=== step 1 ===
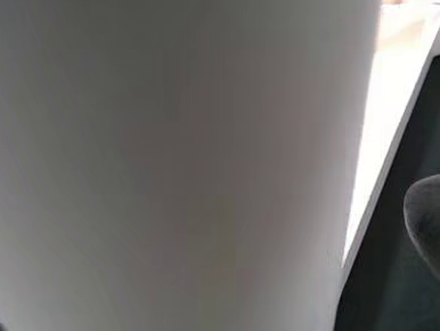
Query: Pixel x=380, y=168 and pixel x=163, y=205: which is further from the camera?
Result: The more distant is pixel x=380, y=168.
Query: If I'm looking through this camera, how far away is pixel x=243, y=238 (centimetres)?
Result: About 5.5 centimeters from the camera.
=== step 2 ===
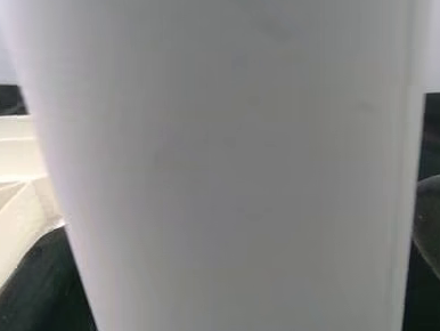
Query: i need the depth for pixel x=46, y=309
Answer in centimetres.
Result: 6.3 centimeters from the camera.
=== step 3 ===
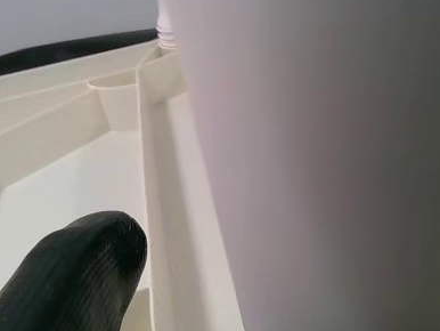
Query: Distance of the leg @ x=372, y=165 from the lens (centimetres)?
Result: The camera is 4.5 centimeters from the leg @ x=372, y=165.
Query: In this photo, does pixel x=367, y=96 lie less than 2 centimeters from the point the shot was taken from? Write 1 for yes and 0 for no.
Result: 0
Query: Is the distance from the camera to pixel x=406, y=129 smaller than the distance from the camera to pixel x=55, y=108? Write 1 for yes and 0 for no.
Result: 1
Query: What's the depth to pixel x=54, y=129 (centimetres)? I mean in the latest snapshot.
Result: I'd say 29.0 centimeters.
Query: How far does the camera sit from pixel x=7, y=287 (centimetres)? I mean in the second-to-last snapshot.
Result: Roughly 6.8 centimeters.
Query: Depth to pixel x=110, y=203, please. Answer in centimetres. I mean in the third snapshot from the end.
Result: Depth: 5.0 centimeters.
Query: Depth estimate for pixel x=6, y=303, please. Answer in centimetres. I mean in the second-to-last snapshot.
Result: 6.4 centimeters from the camera.
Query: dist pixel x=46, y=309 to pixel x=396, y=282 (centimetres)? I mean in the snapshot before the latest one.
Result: Close to 4.8 centimeters.
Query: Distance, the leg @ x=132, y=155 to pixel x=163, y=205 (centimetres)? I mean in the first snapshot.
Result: It comes to 0.7 centimeters.
